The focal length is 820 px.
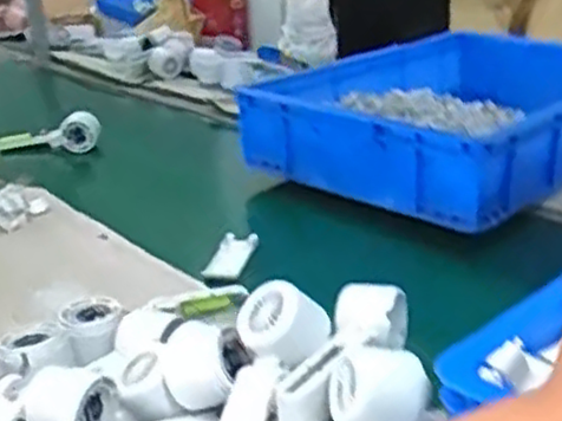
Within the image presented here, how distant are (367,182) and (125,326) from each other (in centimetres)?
42.6

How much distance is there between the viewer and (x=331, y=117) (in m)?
1.027

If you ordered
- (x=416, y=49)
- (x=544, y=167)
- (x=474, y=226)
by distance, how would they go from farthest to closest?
(x=416, y=49), (x=544, y=167), (x=474, y=226)

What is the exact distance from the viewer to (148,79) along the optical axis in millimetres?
1681

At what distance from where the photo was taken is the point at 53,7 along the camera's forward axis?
91.03 inches

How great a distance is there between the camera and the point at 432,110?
44.31 inches

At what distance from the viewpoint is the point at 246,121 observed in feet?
3.756

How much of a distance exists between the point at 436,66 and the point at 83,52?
857 millimetres

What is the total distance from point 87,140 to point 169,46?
1.365 feet

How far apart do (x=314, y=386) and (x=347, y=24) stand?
185.9 cm

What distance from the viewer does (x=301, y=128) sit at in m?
1.089

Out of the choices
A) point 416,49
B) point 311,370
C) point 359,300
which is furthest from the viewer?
point 416,49

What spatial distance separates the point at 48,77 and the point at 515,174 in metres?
1.276

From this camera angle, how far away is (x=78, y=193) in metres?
1.368

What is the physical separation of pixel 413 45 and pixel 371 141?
0.455 m

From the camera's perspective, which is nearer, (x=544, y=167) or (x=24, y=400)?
(x=24, y=400)

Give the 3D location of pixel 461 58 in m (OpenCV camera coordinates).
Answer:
(0.322, -0.272, 1.458)

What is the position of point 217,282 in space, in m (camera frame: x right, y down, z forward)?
(-0.065, 0.074, 0.856)

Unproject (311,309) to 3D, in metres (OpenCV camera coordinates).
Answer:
(0.022, 0.073, 0.605)

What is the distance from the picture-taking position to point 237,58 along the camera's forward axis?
1.628 m

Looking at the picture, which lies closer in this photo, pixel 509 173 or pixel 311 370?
pixel 311 370

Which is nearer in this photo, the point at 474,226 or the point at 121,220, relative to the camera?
the point at 474,226

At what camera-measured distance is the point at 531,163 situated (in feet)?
3.308
